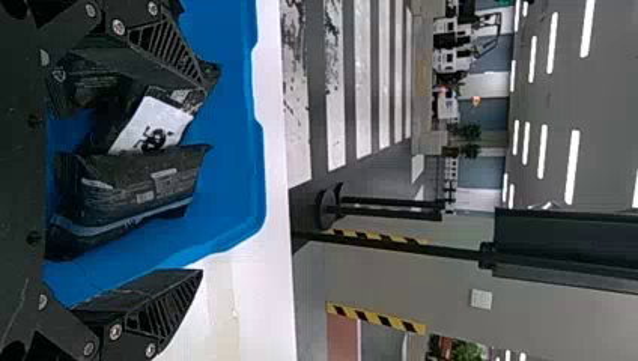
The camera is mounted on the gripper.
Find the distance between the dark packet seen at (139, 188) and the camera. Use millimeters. 248 mm
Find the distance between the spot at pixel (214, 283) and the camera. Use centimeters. 40.6 cm
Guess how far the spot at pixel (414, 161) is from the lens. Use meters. 6.741 m
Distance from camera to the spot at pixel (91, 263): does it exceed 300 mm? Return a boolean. false
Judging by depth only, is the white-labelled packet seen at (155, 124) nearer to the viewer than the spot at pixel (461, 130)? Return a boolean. true
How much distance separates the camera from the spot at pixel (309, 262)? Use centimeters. 239.8 cm
